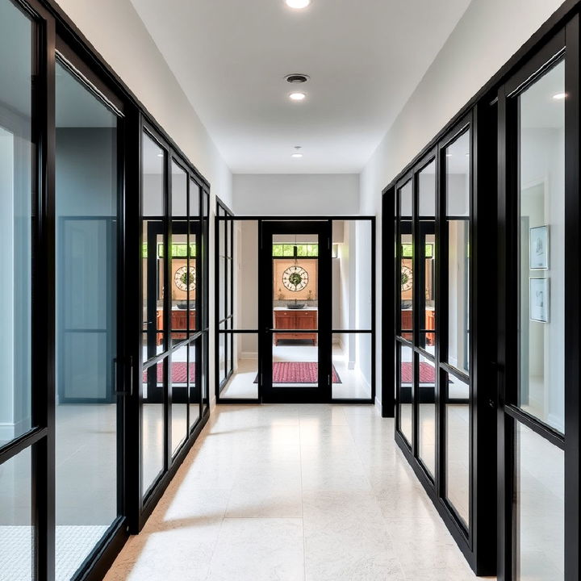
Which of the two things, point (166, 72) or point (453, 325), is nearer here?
point (453, 325)

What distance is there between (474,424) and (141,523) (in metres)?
1.78

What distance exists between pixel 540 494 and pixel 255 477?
207cm

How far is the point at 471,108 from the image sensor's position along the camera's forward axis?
2.42 m

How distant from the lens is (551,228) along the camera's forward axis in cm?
174

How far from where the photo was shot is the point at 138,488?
2689mm

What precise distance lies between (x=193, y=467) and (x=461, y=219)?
2487 mm

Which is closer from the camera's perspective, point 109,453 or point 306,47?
point 109,453

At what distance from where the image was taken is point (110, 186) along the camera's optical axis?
2.48 m

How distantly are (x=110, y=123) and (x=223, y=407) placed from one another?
3.67 metres

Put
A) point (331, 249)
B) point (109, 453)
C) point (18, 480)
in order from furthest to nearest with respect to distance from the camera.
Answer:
point (331, 249) → point (109, 453) → point (18, 480)

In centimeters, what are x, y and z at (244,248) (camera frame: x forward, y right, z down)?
(575, -51, -46)

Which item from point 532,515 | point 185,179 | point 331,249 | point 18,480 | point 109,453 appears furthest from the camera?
point 331,249

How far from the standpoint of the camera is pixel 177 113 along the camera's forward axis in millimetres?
3674

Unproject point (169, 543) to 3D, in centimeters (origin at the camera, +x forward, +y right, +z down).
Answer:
(260, -60, 127)

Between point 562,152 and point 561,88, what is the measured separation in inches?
8.1

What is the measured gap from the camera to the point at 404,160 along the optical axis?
4.11 metres

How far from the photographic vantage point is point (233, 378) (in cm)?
586

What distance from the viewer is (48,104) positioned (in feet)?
5.55

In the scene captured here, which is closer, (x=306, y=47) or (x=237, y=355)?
(x=306, y=47)

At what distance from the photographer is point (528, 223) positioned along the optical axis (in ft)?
6.25

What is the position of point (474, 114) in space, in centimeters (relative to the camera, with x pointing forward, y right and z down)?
(239, 84, -81)

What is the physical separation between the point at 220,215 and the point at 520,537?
4.49 meters
